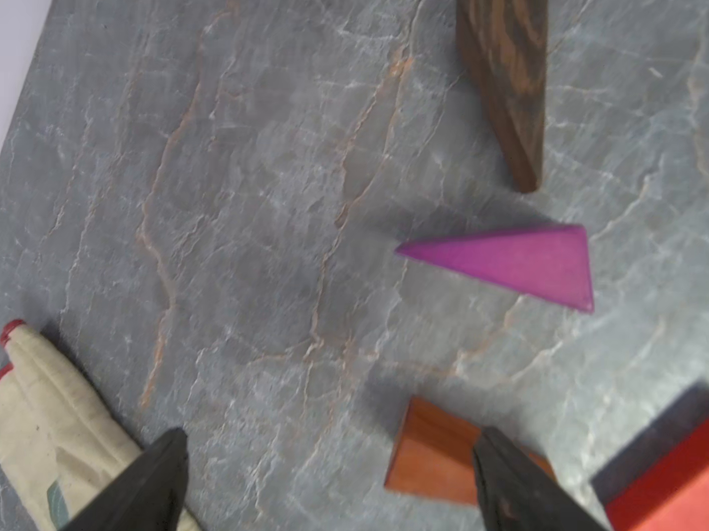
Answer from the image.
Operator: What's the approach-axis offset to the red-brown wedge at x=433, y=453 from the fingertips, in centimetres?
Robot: ~1.9 centimetres
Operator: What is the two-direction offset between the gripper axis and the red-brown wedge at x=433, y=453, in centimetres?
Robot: right: 4.0 centimetres; down: 3.0 centimetres
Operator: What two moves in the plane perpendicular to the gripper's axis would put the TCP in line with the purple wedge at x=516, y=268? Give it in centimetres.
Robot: right: 6.3 centimetres; up: 3.5 centimetres
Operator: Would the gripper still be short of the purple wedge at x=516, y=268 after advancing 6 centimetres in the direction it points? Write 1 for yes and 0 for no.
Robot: 0
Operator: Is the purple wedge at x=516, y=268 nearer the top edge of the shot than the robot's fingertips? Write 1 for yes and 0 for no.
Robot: 1
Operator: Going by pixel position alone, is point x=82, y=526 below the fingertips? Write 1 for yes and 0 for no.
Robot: 1
